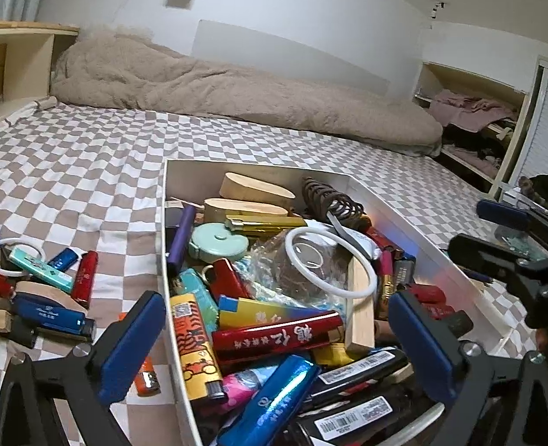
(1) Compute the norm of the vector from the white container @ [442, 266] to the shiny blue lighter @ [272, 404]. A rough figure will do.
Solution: Approx. 226 millimeters
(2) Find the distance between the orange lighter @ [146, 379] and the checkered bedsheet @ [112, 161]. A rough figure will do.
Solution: Approx. 452 millimeters
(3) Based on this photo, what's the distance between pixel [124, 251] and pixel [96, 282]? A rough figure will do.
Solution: Approx. 63 millimeters
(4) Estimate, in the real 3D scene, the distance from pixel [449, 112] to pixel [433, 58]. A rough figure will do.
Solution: Approx. 415 millimeters
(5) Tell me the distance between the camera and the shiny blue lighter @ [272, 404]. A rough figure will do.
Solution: Approx. 110 millimeters
